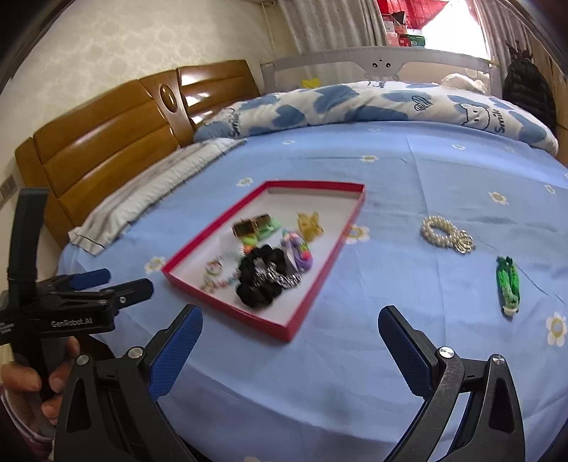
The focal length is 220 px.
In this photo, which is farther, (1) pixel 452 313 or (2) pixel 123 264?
(2) pixel 123 264

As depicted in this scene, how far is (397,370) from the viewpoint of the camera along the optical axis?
141 mm

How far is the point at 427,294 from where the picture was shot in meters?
0.191

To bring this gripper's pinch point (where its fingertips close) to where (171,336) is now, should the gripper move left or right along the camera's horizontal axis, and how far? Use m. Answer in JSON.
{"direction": "left", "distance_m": 0.051}

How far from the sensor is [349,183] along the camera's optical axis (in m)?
0.364

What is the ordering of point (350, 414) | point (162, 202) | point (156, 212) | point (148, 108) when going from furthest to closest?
point (148, 108) > point (162, 202) > point (156, 212) > point (350, 414)

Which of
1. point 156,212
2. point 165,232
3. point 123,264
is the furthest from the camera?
point 156,212

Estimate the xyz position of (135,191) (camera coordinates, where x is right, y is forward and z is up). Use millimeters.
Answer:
(-491, 561, 169)

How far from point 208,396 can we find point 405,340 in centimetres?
17.0

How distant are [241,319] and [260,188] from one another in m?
0.301

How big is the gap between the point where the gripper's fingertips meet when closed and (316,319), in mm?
85

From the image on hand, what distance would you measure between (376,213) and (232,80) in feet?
5.328

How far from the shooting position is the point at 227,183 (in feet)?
1.819

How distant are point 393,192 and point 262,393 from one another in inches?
14.47

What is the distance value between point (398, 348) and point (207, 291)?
23.2cm

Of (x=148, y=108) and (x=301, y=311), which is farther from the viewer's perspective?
(x=148, y=108)

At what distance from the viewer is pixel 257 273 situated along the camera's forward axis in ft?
0.792

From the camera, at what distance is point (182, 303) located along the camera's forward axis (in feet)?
0.811

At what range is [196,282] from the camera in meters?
0.275

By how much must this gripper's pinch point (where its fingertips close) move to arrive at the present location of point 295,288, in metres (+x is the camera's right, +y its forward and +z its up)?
(0.007, 0.108, -0.012)

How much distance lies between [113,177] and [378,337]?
3.622ft

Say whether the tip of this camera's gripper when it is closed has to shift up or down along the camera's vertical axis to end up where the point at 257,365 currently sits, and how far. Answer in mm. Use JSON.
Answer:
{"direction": "down", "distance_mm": 71}

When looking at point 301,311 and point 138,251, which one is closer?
point 301,311

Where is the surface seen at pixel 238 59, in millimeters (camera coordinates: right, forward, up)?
(-407, 1276, 1505)

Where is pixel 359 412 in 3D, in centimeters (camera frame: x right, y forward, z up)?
(5.3, 12.1, -12.6)

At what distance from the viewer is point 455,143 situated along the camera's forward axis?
0.508 meters

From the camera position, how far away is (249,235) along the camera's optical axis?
30.8 cm
